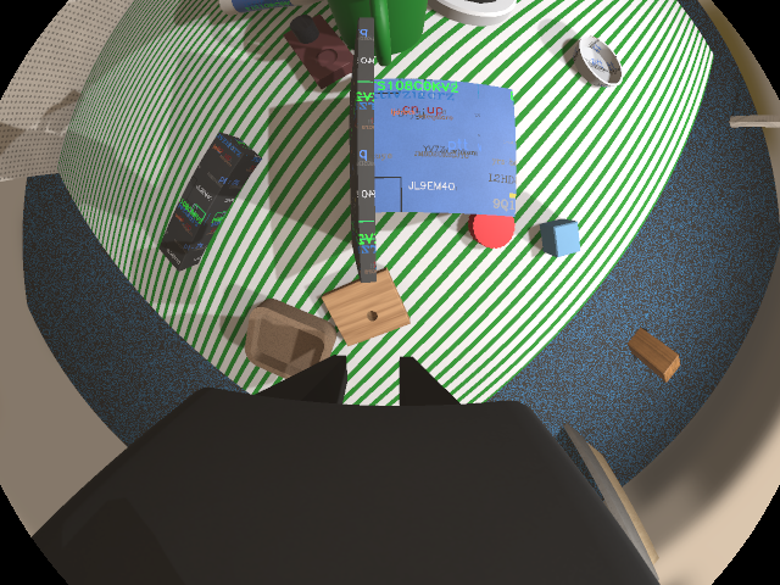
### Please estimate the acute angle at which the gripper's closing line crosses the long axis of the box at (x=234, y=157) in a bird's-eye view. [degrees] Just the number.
47

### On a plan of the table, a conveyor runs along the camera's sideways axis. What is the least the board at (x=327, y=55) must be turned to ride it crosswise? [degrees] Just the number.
35

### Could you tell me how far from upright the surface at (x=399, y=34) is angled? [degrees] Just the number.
0

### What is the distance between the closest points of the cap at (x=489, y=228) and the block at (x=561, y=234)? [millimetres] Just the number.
32

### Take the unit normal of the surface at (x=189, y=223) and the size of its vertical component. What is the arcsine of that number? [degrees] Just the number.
90

